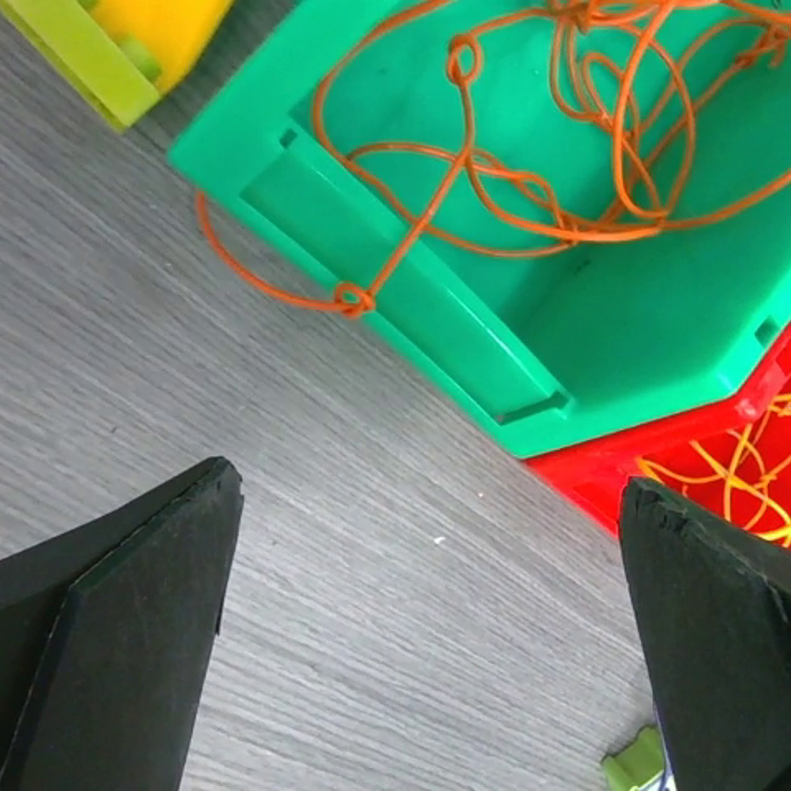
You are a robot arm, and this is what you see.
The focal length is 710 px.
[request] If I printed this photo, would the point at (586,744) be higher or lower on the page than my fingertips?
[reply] In the photo, the point at (586,744) appears lower than the fingertips.
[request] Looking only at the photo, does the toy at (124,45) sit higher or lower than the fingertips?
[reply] The toy at (124,45) is higher in the photo.
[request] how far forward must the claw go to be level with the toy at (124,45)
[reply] The toy at (124,45): 6.2 cm.
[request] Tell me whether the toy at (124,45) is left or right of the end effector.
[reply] I'd say left.
